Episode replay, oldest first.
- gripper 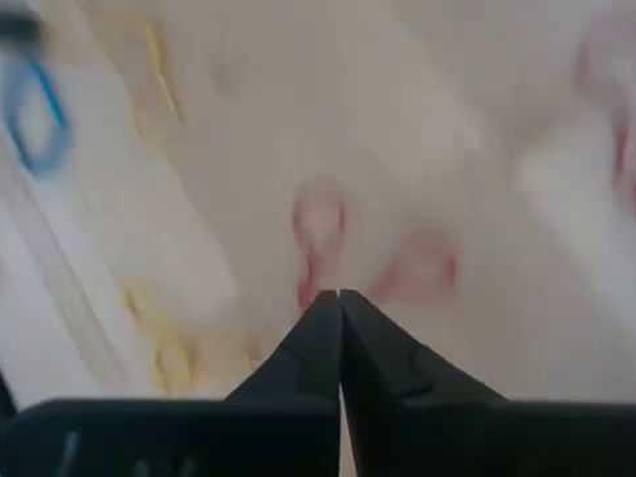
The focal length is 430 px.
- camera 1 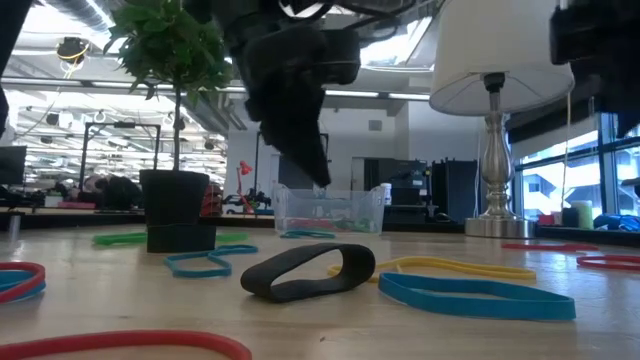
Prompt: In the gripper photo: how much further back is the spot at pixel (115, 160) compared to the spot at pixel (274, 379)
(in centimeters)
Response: 18.3 cm.

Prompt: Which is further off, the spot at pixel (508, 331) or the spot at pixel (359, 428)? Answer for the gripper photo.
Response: The spot at pixel (508, 331).

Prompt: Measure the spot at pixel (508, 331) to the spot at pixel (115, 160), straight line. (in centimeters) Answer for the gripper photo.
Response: 22.5 cm.

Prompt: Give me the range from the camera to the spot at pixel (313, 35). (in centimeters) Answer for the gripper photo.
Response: 21.4 cm.

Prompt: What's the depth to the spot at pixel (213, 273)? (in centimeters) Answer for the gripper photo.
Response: 22.9 cm.

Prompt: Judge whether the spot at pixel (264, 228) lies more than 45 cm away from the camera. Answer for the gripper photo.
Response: No.

